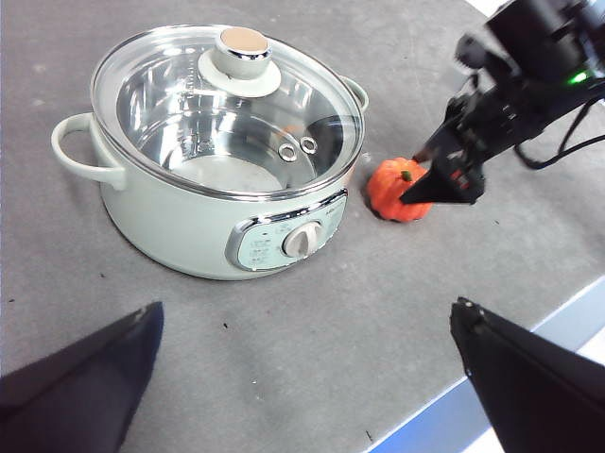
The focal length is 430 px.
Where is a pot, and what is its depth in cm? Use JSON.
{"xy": [228, 136], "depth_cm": 50.6}
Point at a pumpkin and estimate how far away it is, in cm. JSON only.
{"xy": [395, 175], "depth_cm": 51.0}
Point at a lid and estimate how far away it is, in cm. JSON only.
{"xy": [263, 125], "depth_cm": 49.3}
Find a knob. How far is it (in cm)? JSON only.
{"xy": [301, 243], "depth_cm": 38.1}
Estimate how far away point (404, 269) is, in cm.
49.9
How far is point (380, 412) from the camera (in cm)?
38.9
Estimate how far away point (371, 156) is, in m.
0.61
